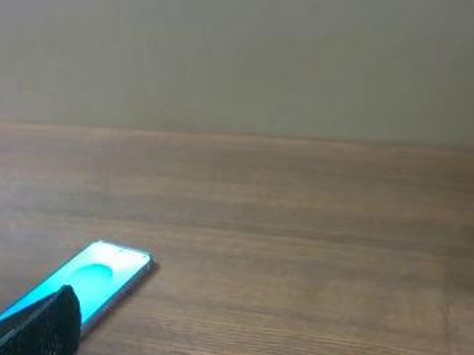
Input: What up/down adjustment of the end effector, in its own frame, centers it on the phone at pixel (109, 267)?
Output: You'd move 175 mm down.
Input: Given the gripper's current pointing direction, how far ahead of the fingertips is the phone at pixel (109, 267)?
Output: Still 230 mm.
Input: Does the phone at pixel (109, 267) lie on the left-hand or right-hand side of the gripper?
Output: I'm going with left.
